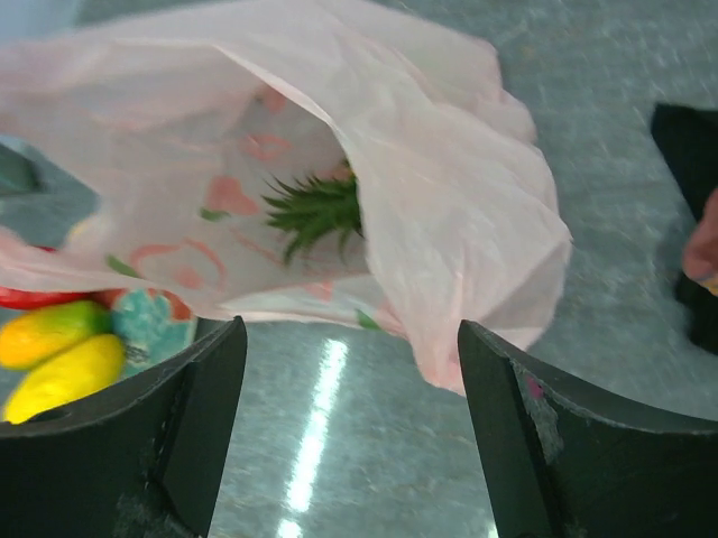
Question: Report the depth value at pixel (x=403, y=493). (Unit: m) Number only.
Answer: 0.396

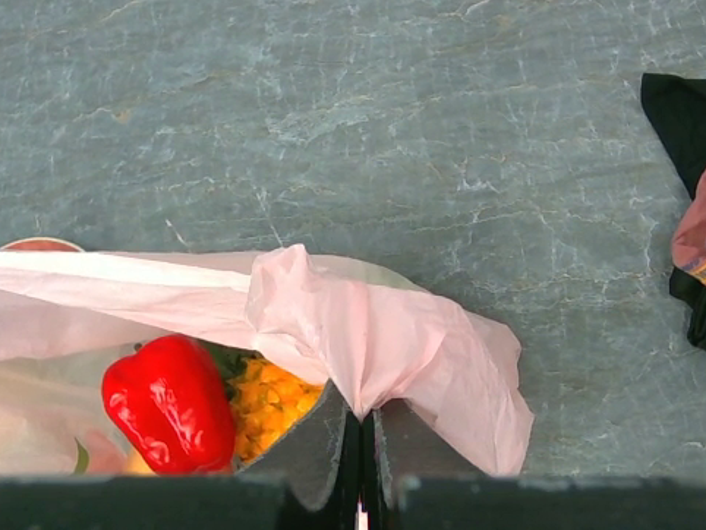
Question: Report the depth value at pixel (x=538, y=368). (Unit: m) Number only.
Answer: 0.430

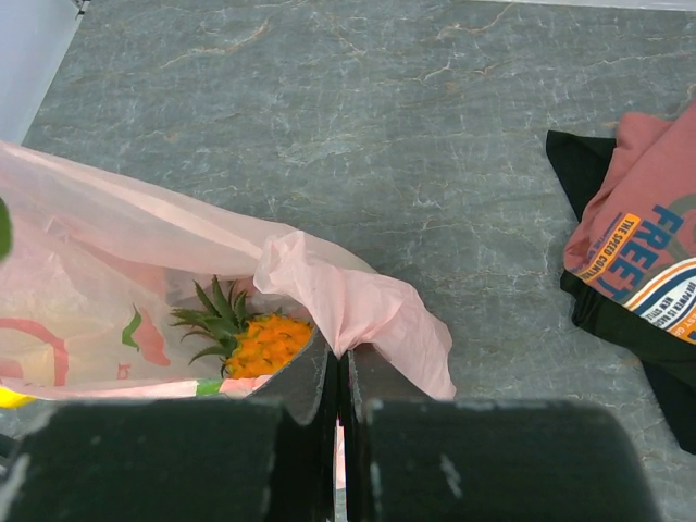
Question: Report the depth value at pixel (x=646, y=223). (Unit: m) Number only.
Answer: 0.381

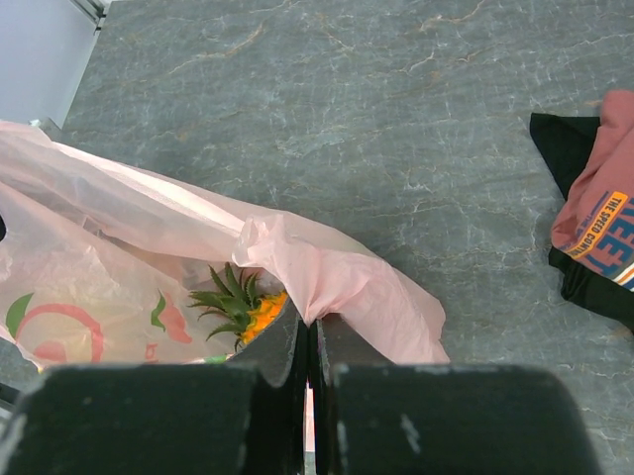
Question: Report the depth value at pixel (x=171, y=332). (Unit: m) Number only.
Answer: 0.394

